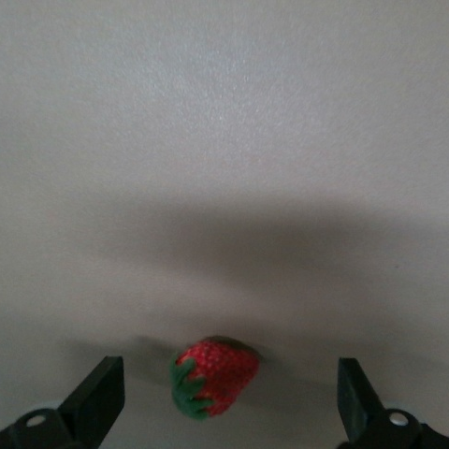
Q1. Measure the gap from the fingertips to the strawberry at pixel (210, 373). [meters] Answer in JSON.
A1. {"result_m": 0.017}

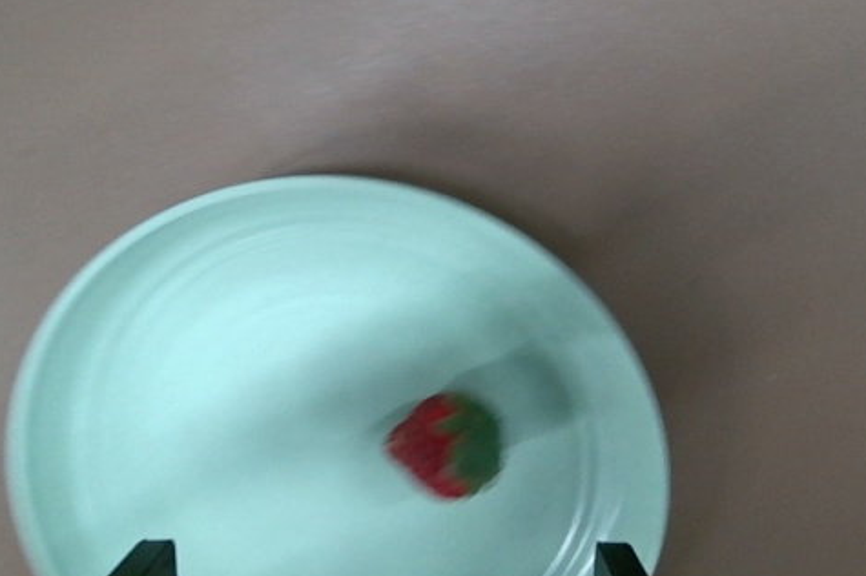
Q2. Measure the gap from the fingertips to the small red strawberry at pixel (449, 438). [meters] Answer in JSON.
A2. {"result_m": 0.045}

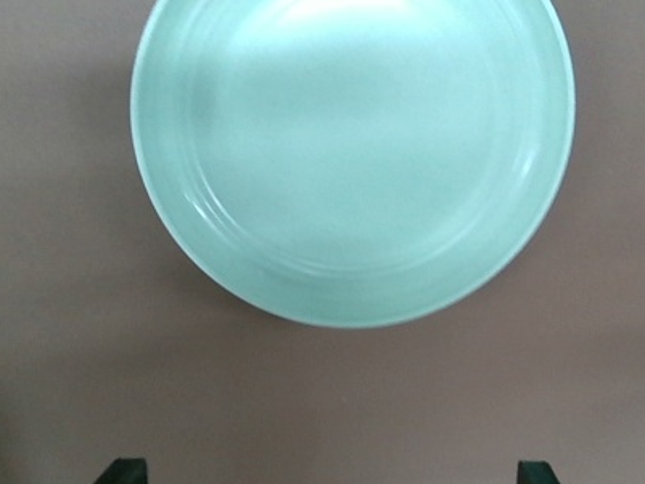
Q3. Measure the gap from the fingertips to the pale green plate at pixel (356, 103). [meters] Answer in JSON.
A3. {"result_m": 0.181}

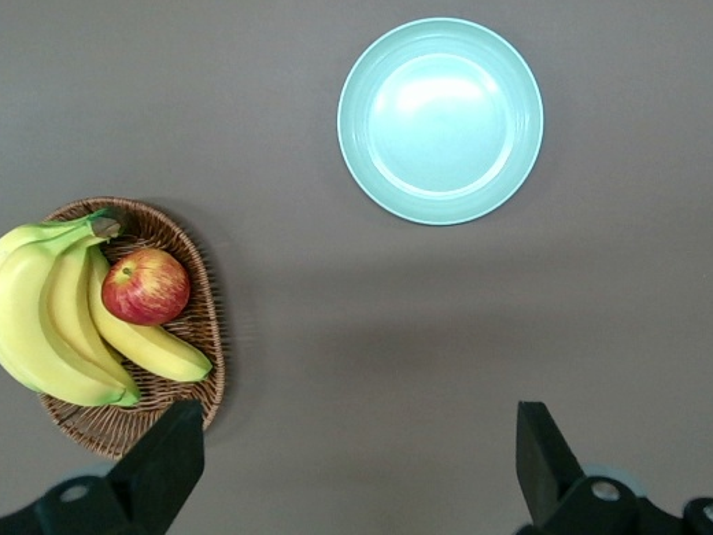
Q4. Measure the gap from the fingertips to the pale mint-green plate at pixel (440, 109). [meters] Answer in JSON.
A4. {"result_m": 0.405}

